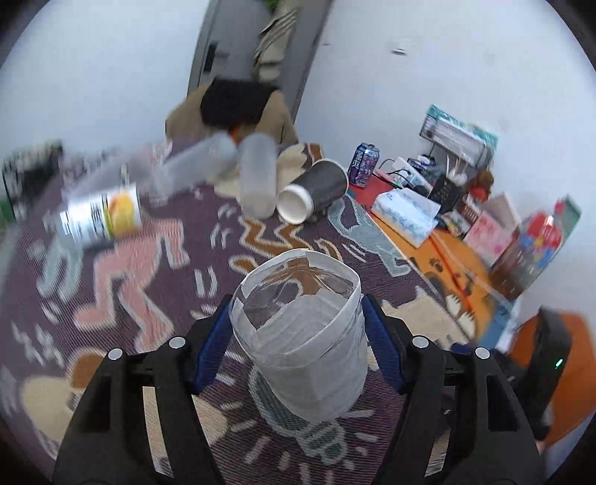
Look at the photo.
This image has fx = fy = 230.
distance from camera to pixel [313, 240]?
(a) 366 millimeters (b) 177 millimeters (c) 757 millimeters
a
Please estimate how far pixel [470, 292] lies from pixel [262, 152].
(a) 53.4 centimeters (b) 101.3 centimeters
a
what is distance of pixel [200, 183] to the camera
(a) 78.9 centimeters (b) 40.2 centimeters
b
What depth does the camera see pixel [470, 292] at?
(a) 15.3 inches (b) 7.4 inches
a
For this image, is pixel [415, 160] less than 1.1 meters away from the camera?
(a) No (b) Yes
b
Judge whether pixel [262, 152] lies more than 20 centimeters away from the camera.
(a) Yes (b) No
a
